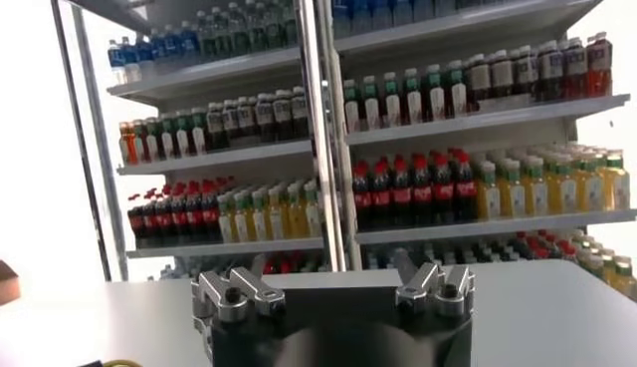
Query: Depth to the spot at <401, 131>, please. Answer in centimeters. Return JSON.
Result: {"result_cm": 112.4}
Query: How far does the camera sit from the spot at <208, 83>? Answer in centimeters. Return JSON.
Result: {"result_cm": 138.8}
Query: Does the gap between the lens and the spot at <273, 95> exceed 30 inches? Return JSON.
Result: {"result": true}
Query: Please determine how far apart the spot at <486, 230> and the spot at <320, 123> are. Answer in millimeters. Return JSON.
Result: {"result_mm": 649}
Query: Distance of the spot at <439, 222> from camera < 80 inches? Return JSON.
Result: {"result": true}
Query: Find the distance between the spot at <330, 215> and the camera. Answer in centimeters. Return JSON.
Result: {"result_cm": 109.3}
